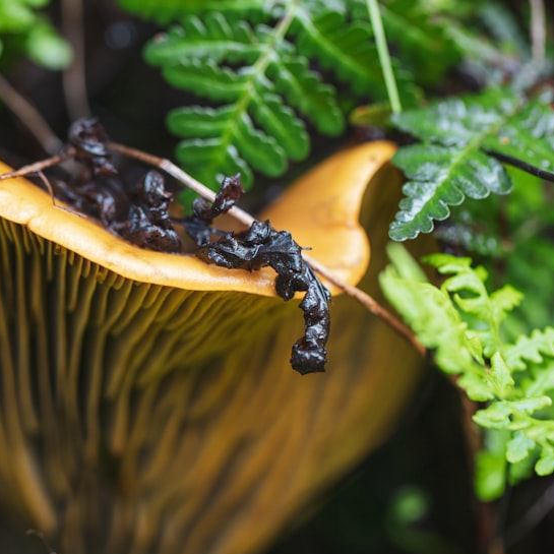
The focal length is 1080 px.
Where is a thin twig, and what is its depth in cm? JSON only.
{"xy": [248, 222], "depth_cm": 14.6}
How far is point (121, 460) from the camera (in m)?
0.173
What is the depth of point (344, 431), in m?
0.177
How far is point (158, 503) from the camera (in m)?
0.179
